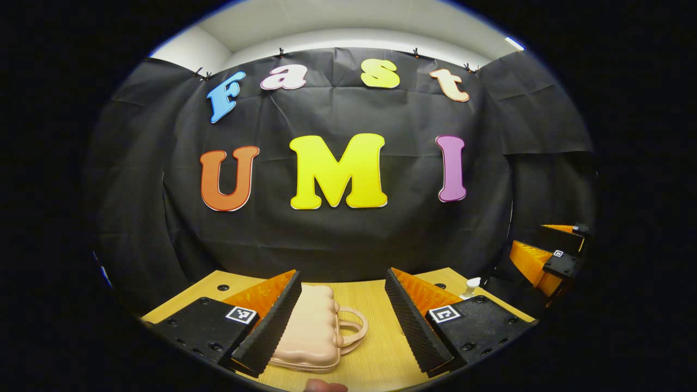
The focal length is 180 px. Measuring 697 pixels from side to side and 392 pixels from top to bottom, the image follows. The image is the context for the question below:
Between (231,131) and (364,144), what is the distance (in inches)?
20.28

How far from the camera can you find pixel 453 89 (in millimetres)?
538

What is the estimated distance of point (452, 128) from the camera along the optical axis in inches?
21.55

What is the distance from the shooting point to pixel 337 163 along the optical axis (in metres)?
0.536

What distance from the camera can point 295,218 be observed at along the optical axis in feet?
1.758

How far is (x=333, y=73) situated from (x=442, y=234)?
0.834 metres

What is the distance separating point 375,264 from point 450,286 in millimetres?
309

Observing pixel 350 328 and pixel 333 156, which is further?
pixel 333 156

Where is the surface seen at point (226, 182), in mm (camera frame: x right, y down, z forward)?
(-444, -65, 515)

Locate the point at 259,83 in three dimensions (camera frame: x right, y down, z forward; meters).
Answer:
(-0.372, -0.548, 0.497)

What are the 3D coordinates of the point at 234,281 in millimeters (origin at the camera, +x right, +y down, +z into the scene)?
(-444, 371, 492)

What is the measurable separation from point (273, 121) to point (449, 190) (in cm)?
69.8

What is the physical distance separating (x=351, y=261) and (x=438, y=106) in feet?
2.491

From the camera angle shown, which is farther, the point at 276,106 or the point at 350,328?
the point at 276,106

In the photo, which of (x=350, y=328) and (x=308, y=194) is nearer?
(x=350, y=328)

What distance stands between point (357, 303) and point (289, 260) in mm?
281

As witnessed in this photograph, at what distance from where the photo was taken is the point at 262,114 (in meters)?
0.512

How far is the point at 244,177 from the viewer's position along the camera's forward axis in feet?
1.695

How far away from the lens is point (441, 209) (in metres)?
0.556

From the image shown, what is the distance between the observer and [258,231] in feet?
1.743

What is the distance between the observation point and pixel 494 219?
568 mm
